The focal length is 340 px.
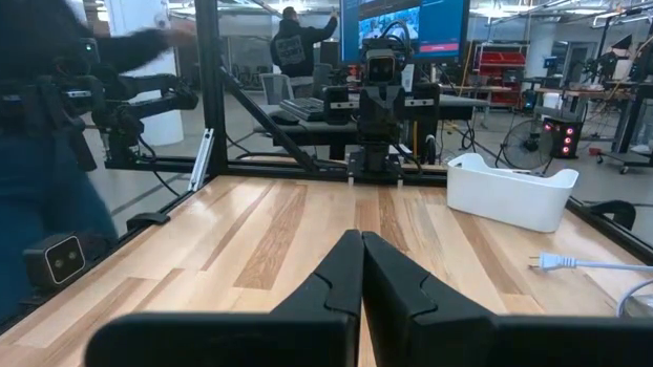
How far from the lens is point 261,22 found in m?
4.215

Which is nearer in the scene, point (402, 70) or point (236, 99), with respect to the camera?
point (402, 70)

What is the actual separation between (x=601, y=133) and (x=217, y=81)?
5762 mm

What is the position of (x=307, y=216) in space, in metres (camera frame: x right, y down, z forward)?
(-0.033, 0.057, 0.591)

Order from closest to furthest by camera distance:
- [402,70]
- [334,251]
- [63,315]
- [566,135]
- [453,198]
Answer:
[334,251]
[63,315]
[402,70]
[453,198]
[566,135]

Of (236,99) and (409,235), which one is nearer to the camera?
(409,235)

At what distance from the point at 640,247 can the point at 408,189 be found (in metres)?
0.379

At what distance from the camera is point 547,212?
0.531 metres

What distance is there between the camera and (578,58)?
432.9cm

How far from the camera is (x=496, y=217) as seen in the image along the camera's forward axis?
1.916 ft

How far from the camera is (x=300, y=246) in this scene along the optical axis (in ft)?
1.612

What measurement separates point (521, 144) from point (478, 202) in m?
3.762

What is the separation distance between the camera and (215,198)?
655mm

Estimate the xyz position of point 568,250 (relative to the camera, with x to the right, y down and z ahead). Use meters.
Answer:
(0.356, 0.098, 0.496)

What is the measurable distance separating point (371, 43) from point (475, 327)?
0.620 meters

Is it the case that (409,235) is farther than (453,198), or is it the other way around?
(453,198)

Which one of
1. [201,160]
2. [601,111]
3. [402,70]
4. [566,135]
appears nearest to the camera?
[402,70]

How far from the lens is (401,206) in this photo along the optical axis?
2.103ft

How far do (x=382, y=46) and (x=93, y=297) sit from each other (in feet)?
1.805

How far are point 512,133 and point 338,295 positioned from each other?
4.436 m

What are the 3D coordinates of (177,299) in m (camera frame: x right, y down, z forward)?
(-0.163, 0.127, 0.374)

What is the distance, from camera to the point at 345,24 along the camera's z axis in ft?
4.602

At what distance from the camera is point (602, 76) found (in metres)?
4.241
